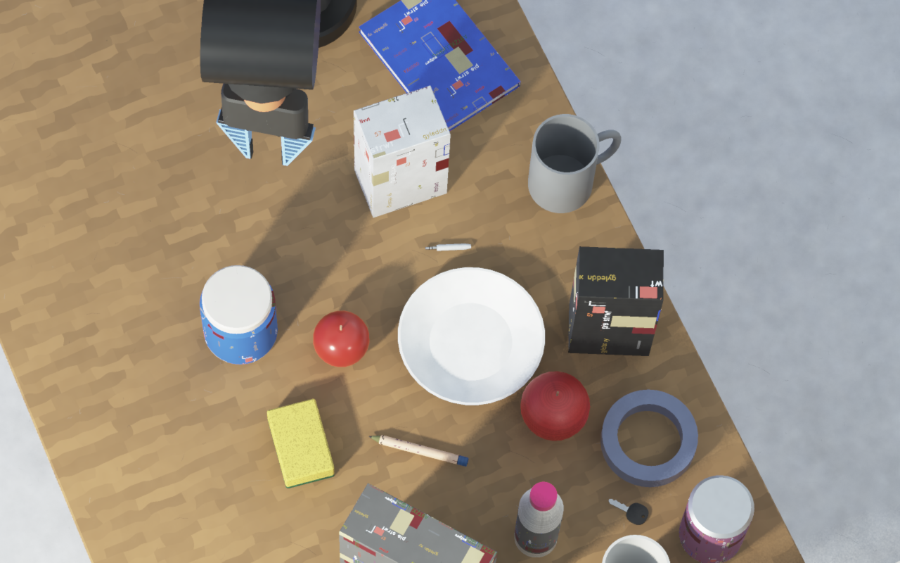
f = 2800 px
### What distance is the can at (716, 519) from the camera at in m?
3.12 m.

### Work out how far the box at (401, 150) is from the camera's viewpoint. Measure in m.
3.22 m.

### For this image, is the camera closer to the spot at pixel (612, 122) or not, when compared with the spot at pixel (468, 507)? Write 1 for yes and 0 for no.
0

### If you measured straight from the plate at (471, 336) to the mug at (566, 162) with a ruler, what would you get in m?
0.25 m.

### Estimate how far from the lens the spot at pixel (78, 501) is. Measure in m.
3.22 m.

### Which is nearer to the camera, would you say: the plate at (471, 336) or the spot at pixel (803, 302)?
The plate at (471, 336).

